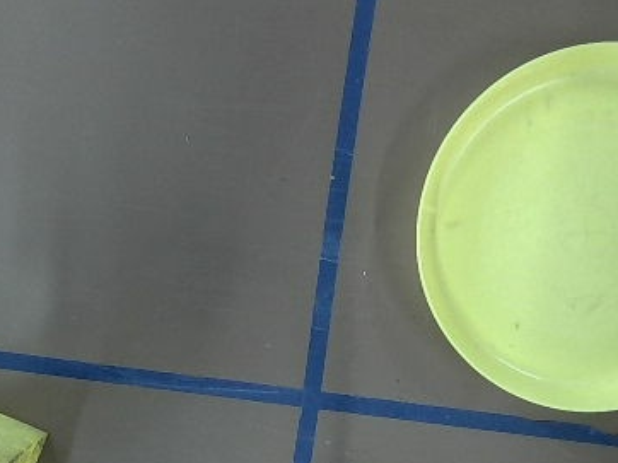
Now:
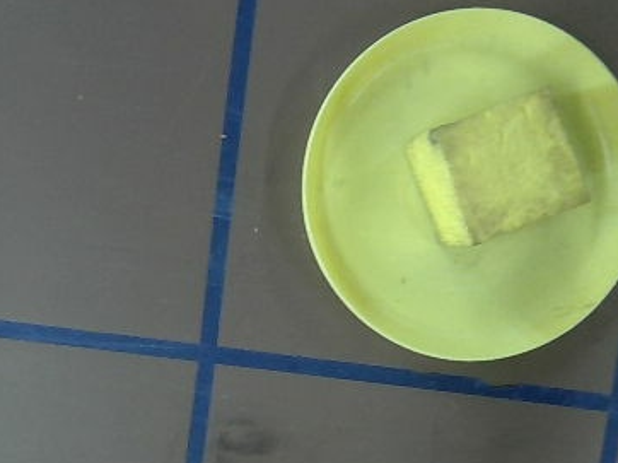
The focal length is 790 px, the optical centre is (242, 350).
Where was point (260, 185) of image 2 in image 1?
[368, 228]
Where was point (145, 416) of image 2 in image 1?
[248, 460]
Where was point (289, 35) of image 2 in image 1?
[401, 72]
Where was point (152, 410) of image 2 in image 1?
[255, 455]
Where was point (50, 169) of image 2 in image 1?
[154, 213]
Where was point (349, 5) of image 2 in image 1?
[465, 40]
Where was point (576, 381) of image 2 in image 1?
out of view
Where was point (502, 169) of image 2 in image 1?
out of view
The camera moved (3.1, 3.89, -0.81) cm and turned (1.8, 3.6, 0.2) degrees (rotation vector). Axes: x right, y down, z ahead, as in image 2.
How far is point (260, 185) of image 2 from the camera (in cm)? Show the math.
Match in image 1: (368, 228)
Lens distortion: small
With the camera's turn undone = (368, 228) rotated by (-1.8, -3.6, -0.2) degrees = (317, 254)
Parallax in y = 254 - 185 = 69 px
Pixels from centre = 254 - 350 = -96 px
Depth = (focal length * move down - pixels from centre * move ahead) / parallax = (790 * 3.89 - (-96) * (-0.81)) / 69 = (3073.1 - 77.76) / 69 = 2995.34 / 69 = 43.4 cm
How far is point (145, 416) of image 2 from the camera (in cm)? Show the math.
Match in image 1: (248, 460)
Lens distortion: small
With the camera's turn undone = (248, 460) rotated by (-1.8, -3.6, -0.2) degrees = (199, 486)
Parallax in y = 486 - 416 = 70 px
Pixels from centre = 486 - 350 = 136 px
Depth = (focal length * move down - pixels from centre * move ahead) / parallax = (790 * 3.89 - 136 * (-0.81)) / 70 = (3073.1 - (-110.16)) / 70 = 3183.26 / 70 = 45.5 cm
